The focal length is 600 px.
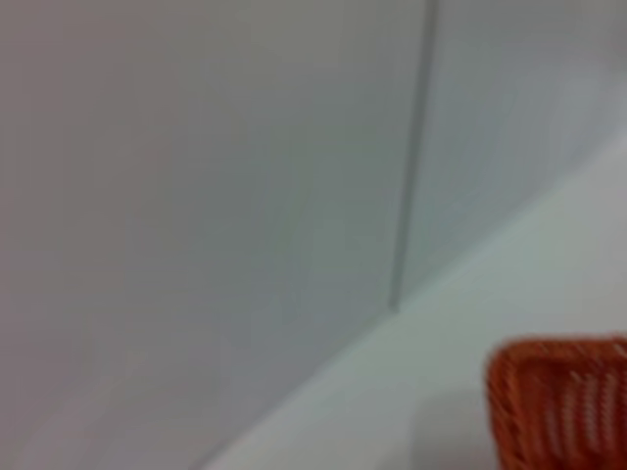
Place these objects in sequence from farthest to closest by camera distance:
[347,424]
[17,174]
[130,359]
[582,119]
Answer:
[582,119] → [347,424] → [130,359] → [17,174]

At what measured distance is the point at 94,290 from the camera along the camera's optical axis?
0.851 ft

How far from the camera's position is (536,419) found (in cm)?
37.4

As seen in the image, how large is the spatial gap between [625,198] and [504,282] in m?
0.197

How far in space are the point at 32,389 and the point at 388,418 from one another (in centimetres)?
24.3

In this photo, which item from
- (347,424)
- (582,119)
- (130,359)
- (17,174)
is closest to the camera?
(17,174)

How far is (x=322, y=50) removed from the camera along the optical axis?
293mm

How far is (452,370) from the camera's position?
450 mm

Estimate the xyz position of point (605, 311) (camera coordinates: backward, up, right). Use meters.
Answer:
(-0.500, -0.062, 0.248)

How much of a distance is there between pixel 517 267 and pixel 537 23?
0.212 meters

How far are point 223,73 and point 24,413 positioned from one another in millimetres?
172

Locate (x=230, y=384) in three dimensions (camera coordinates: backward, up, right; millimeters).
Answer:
(-372, -91, -47)

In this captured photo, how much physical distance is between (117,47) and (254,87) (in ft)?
0.235

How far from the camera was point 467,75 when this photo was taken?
397 mm

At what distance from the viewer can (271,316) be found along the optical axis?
0.370m

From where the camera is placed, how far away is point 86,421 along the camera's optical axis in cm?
29.5

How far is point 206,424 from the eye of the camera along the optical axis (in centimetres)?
37.3

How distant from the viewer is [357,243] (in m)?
0.404

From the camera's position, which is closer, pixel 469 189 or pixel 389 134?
pixel 389 134

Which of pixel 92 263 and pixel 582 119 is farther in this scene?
pixel 582 119

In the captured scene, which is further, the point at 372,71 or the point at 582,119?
the point at 582,119

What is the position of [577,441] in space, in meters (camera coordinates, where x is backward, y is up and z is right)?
(-0.381, -0.129, 0.171)

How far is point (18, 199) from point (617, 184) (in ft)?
1.982
